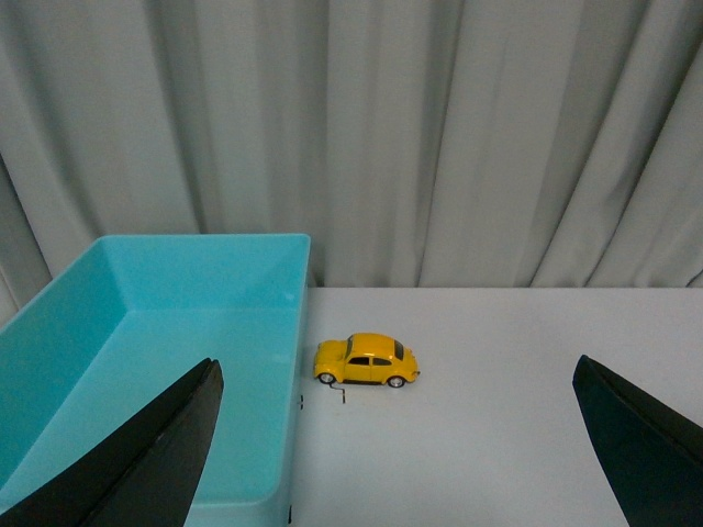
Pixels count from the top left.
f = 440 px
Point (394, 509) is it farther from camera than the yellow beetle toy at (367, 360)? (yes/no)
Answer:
no
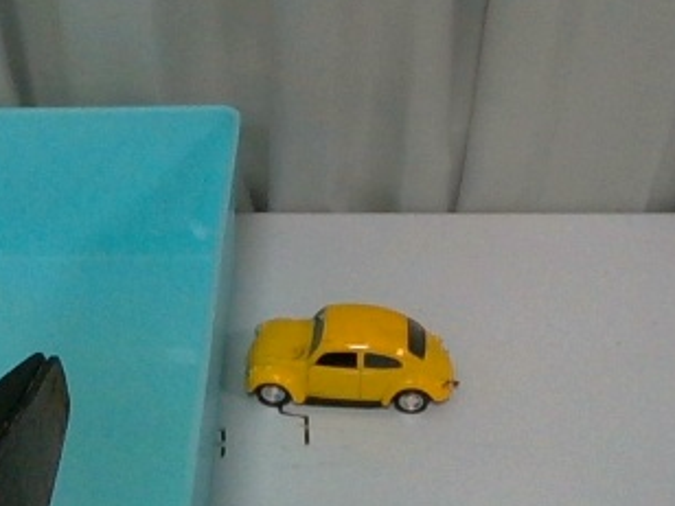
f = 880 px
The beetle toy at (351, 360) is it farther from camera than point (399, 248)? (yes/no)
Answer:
no
